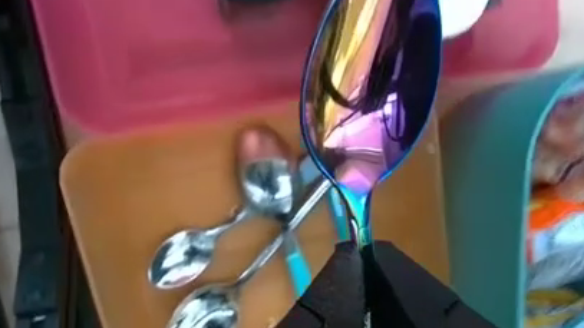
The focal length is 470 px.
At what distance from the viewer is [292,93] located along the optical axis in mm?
296

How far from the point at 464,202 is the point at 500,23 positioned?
11.3 centimetres

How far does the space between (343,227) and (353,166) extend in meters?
0.21

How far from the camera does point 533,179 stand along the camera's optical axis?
0.27m

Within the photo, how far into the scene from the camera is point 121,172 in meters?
0.28

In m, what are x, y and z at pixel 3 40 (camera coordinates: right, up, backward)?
(-0.144, 0.061, -0.240)

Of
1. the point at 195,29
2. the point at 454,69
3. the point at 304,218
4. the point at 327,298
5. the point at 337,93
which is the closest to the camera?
the point at 327,298

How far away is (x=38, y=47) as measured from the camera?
0.25 metres

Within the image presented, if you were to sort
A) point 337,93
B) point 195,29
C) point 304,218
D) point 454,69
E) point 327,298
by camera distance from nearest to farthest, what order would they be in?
point 327,298 < point 337,93 < point 454,69 < point 195,29 < point 304,218

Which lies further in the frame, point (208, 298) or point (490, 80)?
point (208, 298)

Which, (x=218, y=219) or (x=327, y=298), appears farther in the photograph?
(x=218, y=219)

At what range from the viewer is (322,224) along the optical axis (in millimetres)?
311

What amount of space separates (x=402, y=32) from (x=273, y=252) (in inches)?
8.89

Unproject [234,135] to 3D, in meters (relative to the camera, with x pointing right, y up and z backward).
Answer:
(-0.036, 0.018, -0.296)

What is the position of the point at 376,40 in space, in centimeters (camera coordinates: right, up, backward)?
(1.9, 2.7, -10.3)

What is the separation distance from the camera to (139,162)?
28.5 cm

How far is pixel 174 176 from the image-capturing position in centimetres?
29.1

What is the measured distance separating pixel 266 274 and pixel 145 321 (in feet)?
0.27

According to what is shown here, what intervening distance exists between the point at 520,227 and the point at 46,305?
8.92 inches

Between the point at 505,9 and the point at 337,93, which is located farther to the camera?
the point at 505,9

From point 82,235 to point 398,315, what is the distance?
0.23 metres

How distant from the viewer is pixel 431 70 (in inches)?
4.16

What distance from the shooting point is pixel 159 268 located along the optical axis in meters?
0.28
